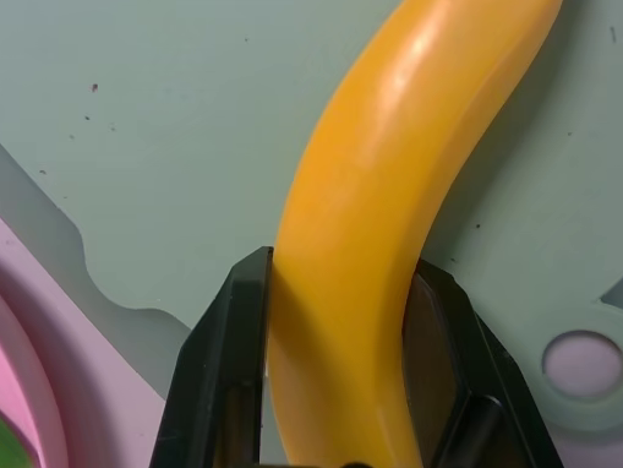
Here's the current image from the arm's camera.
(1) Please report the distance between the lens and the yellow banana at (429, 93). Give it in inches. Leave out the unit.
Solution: 4.0
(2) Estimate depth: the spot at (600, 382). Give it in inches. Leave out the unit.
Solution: 5.4
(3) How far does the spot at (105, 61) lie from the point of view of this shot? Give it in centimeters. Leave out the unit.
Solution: 16.0
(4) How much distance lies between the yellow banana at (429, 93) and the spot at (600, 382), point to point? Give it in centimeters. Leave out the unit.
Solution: 9.7
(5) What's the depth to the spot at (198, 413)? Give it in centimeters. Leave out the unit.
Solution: 7.5
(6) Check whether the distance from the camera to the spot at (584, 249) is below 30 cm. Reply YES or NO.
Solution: YES
